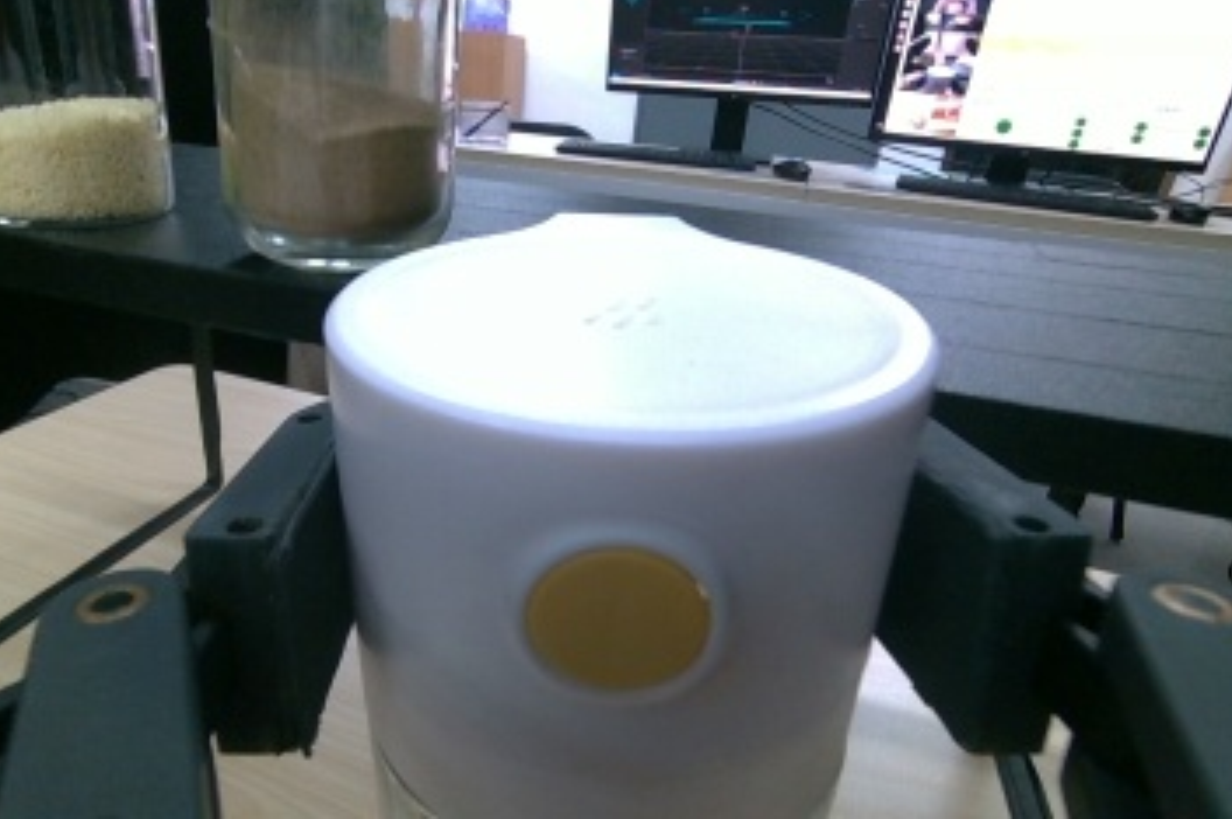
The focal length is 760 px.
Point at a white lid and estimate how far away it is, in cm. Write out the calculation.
Location: (621, 323)
Edges: (335, 311), (932, 341)
Apparent size = √((932 − 335)² + (341 − 311)²) = 598 px
True size ≈ 5.7 cm
Distance from the camera = focal length × true size ÷ apparent size = 760 × 5.7 ÷ 598 = 7.2 cm
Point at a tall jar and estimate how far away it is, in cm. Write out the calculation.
Location: (330, 43)
Edges: (222, 124), (453, 124)
Apparent size = 453 − 222 = 231 px
True size ≈ 5.4 cm
Distance from the camera = focal length × true size ÷ apparent size = 760 × 5.4 ÷ 231 = 17.8 cm
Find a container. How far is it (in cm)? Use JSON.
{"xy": [631, 390], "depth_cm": 6.1}
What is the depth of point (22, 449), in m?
0.53
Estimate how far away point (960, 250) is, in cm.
27.5
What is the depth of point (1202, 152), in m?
1.40
